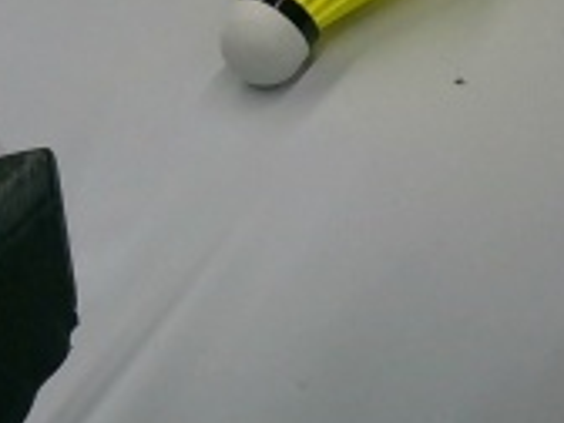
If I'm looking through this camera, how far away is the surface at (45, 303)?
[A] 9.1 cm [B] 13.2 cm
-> A
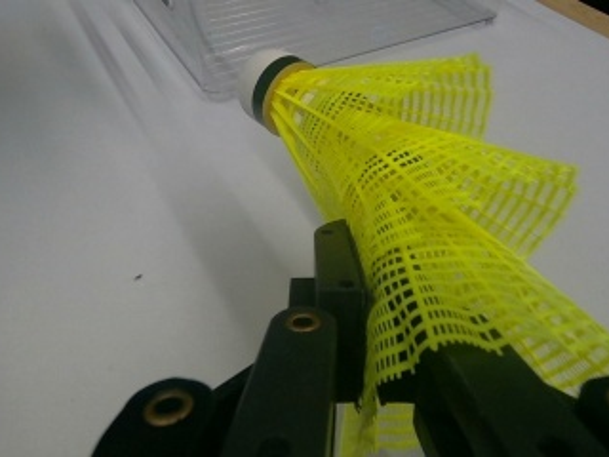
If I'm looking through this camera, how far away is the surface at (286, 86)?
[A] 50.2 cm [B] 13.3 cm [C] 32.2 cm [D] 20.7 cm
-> B
